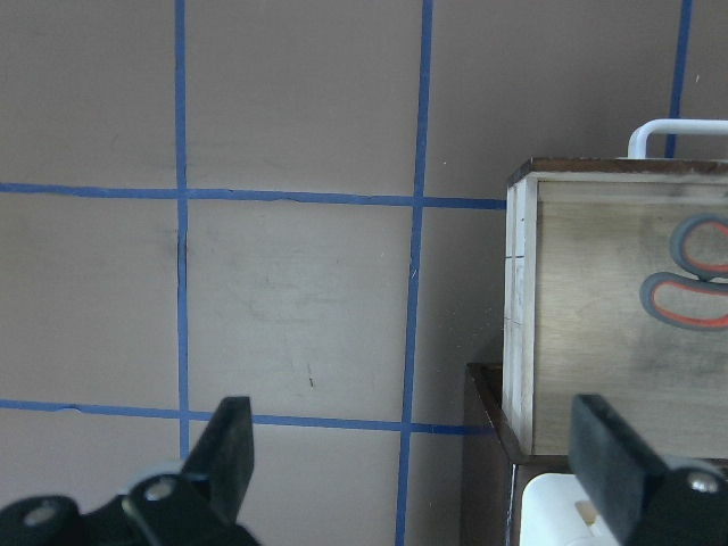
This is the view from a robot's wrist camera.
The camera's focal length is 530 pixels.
Which has more distance from the camera: the spot at pixel <132, 431> or the spot at pixel <656, 236>?

Probably the spot at pixel <132, 431>.

Compared with the spot at pixel <448, 403>, is the spot at pixel <685, 240> closer to the camera? Write 1 for yes and 0 for no.

1

What's the camera depth reading for the spot at pixel <306, 352>?

Estimated at 0.549m.

How far away does the spot at pixel <229, 516> sit from the point where this was shot?

Approximately 0.118m.

At what distance from the camera does the spot at pixel <461, 360> appear?

The camera is 0.543m from the spot at pixel <461, 360>.

Next, the distance between the spot at pixel <306, 352> and the spot at pixel <461, 360>.

It comes to 0.159m.

